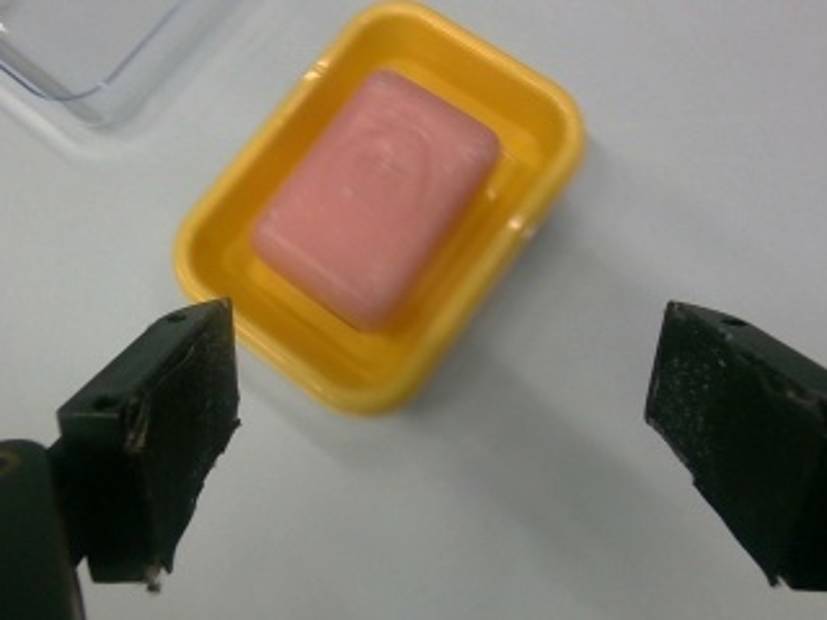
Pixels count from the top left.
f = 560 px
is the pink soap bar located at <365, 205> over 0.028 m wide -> yep
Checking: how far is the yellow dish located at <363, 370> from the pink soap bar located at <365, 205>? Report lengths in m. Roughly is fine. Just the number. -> 0.05
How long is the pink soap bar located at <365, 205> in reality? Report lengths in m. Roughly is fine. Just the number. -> 0.08
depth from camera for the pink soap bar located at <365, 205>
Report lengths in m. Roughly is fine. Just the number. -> 0.17
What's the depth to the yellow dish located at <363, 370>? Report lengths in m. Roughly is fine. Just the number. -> 0.18
